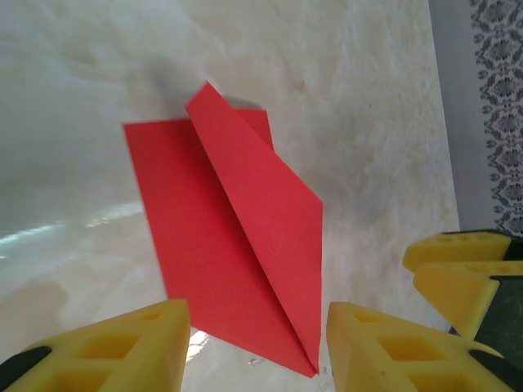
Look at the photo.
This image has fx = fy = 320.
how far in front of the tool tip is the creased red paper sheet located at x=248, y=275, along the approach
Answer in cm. Approx. 8.4 cm.
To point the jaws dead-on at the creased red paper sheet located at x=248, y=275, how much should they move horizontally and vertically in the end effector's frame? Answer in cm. 0.6 cm left / 5.4 cm down.
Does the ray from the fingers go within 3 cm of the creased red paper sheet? No.
